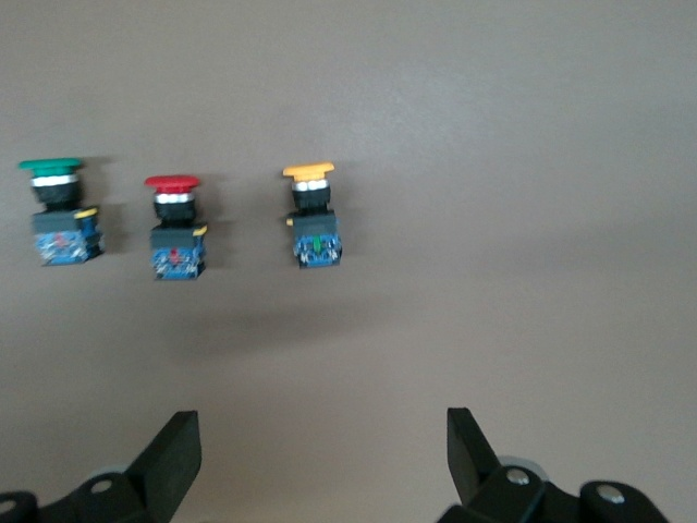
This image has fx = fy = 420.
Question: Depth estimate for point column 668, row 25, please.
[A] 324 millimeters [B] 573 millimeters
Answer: A

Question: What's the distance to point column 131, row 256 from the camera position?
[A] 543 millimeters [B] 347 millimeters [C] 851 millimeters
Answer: B

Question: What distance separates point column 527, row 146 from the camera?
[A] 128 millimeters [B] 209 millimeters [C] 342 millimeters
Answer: C

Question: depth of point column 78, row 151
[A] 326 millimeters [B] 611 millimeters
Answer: A

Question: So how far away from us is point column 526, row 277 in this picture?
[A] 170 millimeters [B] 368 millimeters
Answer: B

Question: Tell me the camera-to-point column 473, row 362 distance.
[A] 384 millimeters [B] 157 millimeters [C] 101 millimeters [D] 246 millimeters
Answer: A

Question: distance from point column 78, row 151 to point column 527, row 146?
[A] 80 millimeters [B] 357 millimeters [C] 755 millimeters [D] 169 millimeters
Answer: B

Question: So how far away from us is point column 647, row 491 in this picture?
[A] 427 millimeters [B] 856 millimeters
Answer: A

